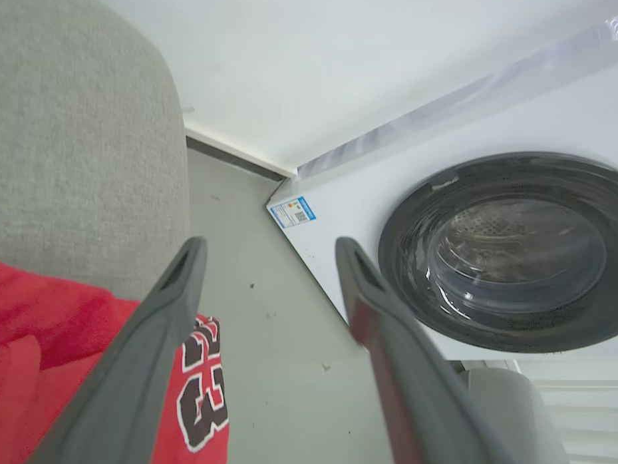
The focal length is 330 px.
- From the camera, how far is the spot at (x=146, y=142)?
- 206 millimeters
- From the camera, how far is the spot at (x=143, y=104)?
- 210 millimeters
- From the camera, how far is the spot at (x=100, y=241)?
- 168 millimeters
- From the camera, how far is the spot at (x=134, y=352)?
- 62 millimeters
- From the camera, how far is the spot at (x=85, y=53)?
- 179 millimeters
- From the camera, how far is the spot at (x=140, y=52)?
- 217 millimeters
